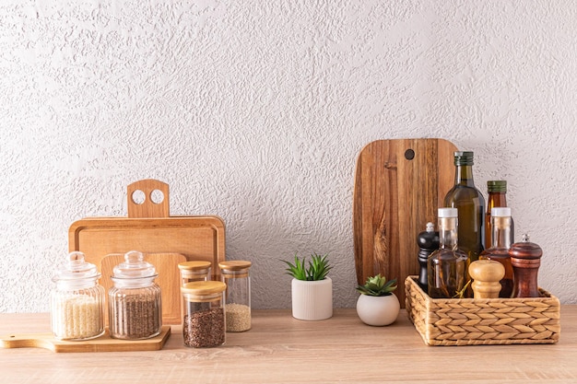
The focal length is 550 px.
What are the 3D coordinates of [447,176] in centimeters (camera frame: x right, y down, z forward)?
(36, -4, 125)

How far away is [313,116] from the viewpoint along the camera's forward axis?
1.27 meters

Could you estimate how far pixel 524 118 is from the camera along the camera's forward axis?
127cm

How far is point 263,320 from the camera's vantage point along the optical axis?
3.90 feet

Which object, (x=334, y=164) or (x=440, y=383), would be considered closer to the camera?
(x=440, y=383)

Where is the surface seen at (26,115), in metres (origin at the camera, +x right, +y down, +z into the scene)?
(-0.60, -0.17, 1.27)

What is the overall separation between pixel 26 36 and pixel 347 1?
735mm

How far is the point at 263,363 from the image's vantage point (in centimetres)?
92

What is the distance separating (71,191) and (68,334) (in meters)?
0.38

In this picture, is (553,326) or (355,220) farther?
(355,220)

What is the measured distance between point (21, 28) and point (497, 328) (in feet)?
3.90

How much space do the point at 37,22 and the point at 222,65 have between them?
43cm

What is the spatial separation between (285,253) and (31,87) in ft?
2.28

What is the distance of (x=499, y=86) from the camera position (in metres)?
1.27

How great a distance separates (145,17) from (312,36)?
0.38 metres

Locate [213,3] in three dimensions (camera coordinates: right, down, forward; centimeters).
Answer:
(-17, -43, 125)

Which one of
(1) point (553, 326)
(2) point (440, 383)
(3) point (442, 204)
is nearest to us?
(2) point (440, 383)

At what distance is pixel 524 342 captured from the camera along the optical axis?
3.26 ft

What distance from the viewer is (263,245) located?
1.28 meters

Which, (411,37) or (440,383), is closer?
(440,383)

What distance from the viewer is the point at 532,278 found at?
101 centimetres

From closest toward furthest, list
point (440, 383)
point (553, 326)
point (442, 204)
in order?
point (440, 383)
point (553, 326)
point (442, 204)

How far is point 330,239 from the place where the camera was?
128 centimetres
